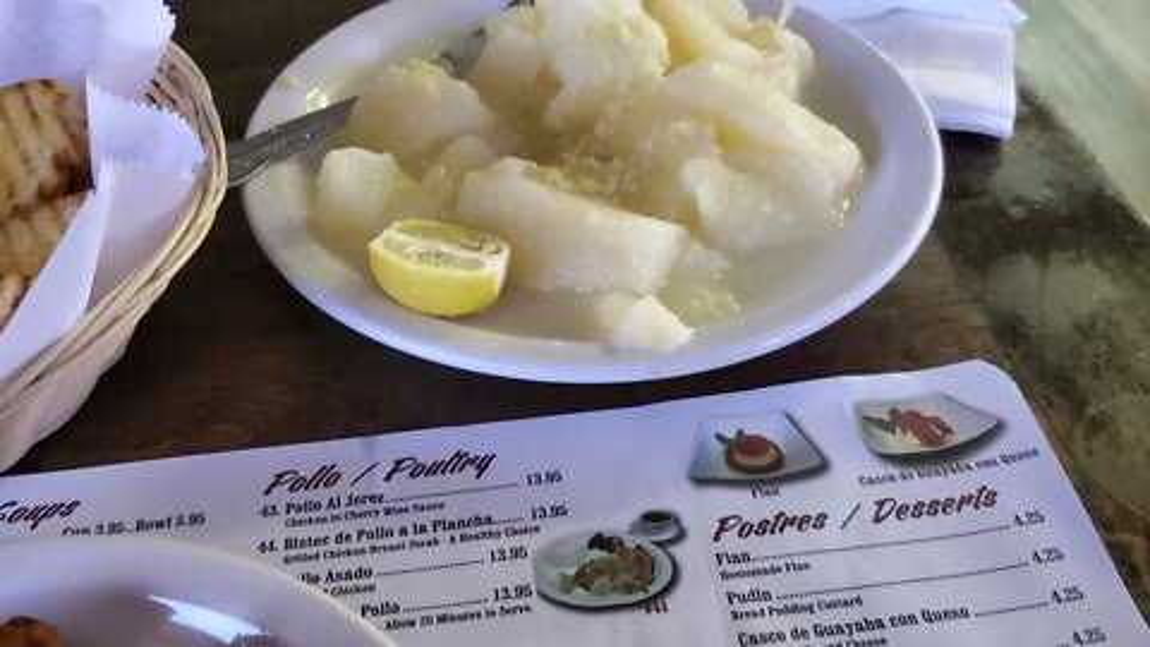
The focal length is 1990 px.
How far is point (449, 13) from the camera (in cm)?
87.1
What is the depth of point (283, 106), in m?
0.80
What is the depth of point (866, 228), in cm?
73.0
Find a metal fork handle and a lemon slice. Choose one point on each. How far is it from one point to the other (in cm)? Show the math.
Metal fork handle: at (283, 142), depth ~ 77.0 cm
Lemon slice: at (439, 267), depth ~ 68.7 cm
Difference in the image plane ~ 8.3 cm
Depth difference = 77.0 - 68.7 = 8.3 cm
Straight-line distance = sqrt(difference in the image plane**2 + depth difference**2) = sqrt(8.3**2 + 8.3**2) = 11.7 cm
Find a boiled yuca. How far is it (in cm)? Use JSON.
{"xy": [569, 233], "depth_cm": 71.1}
